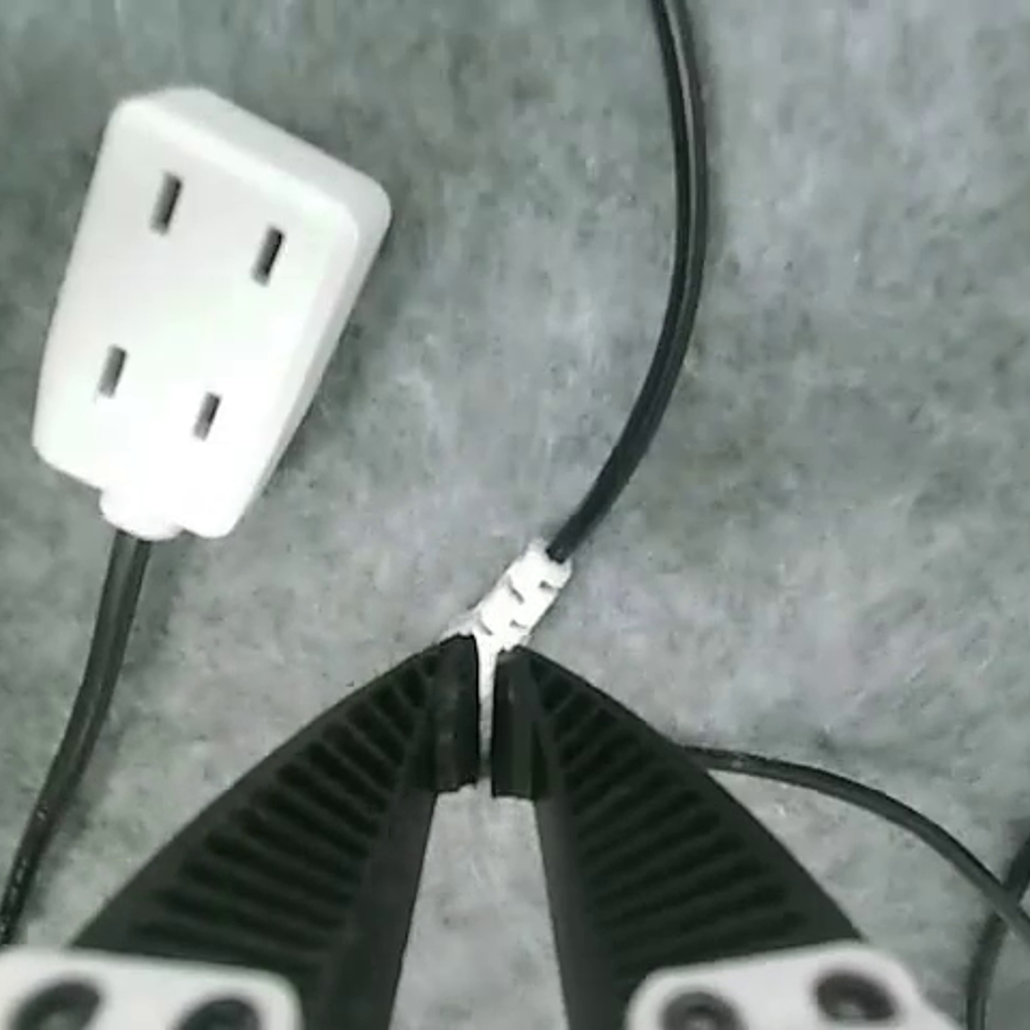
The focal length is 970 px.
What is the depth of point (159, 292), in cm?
12.0
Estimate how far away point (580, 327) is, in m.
0.14
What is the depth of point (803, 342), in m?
0.14
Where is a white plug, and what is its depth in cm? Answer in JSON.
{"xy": [226, 237], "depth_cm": 11.7}
